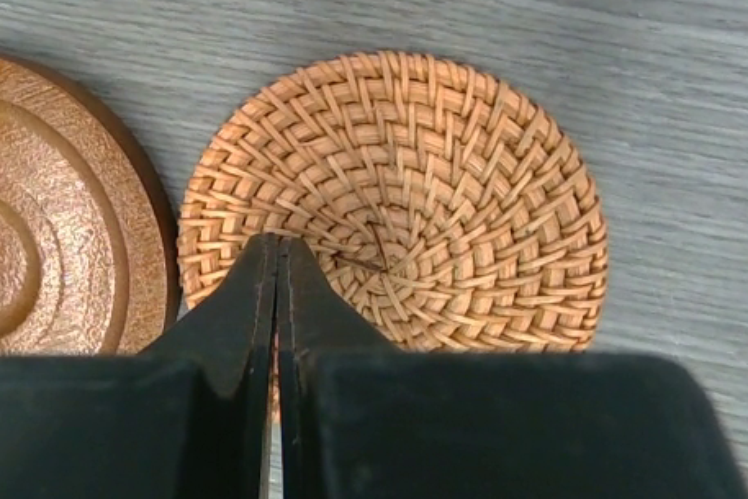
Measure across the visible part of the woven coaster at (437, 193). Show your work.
Actual span ≈ 9.3 cm
Edge pixels: (201, 159), (606, 239)
Apparent span = √((606 - 201)² + (239 - 159)²) = 413 px
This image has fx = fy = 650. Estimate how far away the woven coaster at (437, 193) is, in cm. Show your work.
Depth = focal length × actual span / apparent span = 650 × 9.3 / 413 = 14.6 cm
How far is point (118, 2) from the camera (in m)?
0.155
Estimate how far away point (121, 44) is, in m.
0.156
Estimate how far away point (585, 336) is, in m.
0.144
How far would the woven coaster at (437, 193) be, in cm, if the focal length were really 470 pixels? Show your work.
Depth = focal length × actual span / apparent span = 470 × 9.3 / 413 = 10.6 cm
